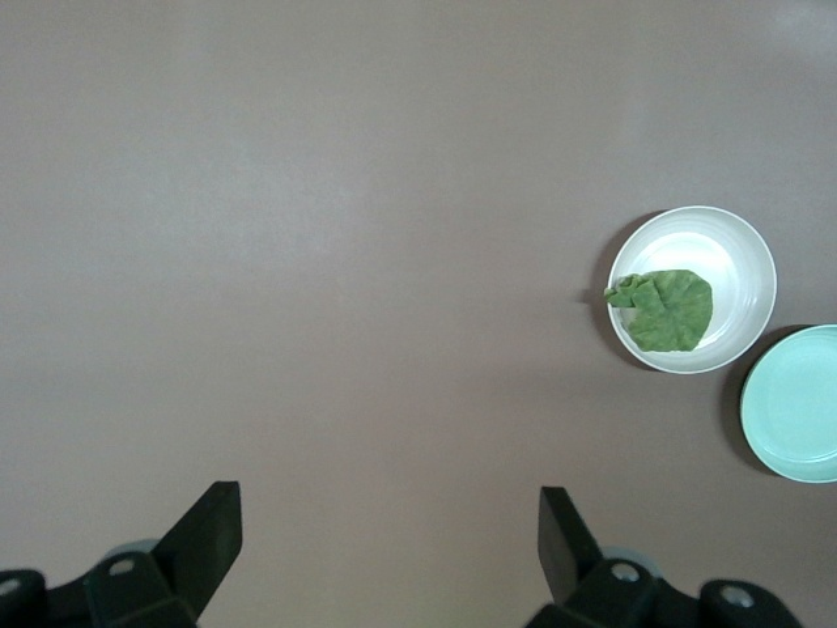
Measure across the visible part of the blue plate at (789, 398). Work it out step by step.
Real size ≈ 17.8 cm
Edges: (789, 336), (789, 476)
Apparent size = 476 − 336 = 140 px
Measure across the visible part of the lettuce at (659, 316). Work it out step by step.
Real size ≈ 9.7 cm
Edges: (656, 271), (662, 350)
Apparent size = √((662 − 656)² + (350 − 271)²) = 79 px
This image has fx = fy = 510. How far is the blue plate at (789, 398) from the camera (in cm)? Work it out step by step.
Depth = focal length × real size ÷ apparent size = 510 × 17.8 ÷ 140 = 64.8 cm
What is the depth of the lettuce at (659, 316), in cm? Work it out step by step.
Depth = focal length × real size ÷ apparent size = 510 × 9.7 ÷ 79 = 62.6 cm
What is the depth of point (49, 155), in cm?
60.4
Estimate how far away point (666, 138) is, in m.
0.594
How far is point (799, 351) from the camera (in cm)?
61.4
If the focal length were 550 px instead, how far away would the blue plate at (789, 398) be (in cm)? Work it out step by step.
Depth = focal length × real size ÷ apparent size = 550 × 17.8 ÷ 140 = 69.9 cm
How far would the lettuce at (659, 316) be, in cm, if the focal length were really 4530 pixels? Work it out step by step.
Depth = focal length × real size ÷ apparent size = 4530 × 9.7 ÷ 79 = 556.2 cm
